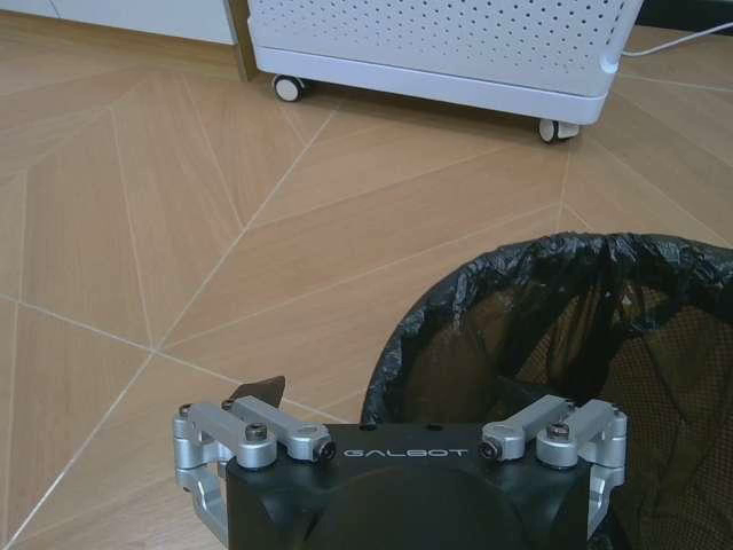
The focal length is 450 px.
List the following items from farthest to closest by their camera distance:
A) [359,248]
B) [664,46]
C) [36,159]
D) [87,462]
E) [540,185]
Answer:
[664,46] > [36,159] > [540,185] > [359,248] > [87,462]

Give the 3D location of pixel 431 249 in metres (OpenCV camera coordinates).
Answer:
(0.084, -0.042, 0.598)

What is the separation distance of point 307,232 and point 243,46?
431mm

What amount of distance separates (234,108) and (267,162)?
0.180 metres

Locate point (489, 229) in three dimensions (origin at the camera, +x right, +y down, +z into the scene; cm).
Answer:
(16.7, -6.9, 61.5)

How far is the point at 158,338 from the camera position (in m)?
0.527

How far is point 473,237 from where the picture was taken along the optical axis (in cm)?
60.7

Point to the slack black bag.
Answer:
[538,269]

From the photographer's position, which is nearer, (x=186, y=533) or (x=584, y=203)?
(x=186, y=533)

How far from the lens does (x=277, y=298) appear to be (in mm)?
557

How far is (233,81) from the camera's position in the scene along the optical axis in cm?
87.8

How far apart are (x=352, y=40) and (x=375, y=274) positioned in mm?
382

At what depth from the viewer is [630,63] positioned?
88.2 centimetres

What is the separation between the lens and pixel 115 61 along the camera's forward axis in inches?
37.26

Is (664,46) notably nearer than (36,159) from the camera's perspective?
No

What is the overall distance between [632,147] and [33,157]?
0.986 m

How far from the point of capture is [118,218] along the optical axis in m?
0.652

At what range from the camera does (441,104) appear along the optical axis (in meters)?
0.803
